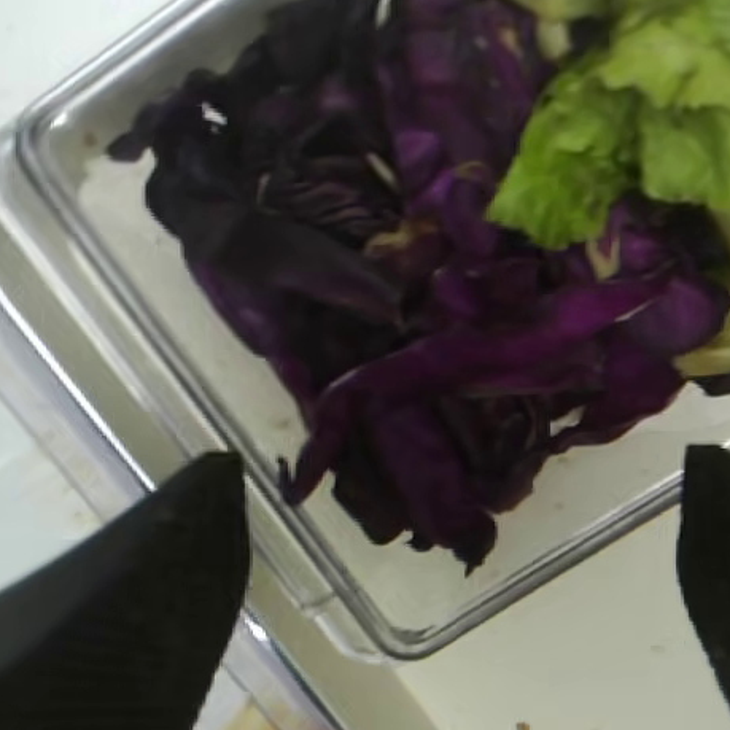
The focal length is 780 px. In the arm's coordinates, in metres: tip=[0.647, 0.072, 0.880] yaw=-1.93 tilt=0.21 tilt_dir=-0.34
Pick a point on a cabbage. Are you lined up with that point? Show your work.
Cabbage: pixel (439, 344)
Where the gripper would land: (461, 405)
Gap right in the picture ≈ -0.004 m
Gap up in the picture ≈ 0.017 m
Picture right, in the arm's axes = (cos(yaw), sin(yaw)) = (cos(-1.93), sin(-1.93)) = (-0.352, -0.936)
Picture up, in the arm's axes = (-sin(yaw), cos(yaw)) = (0.936, -0.352)
Move = gap right * picture right + gap up * picture up = -0.004 * (-0.352, -0.936) + 0.017 * (0.936, -0.352) = (0.017, -0.002) m
New position = tip + move = (0.647, 0.072) + (0.017, -0.002) = (0.664, 0.070) m
Distance to move = sqrt(0.017^2 + (-0.002)^2) = 0.017 m
Lined up (within 0.02 m)? 0.017 < 0.02, so yes
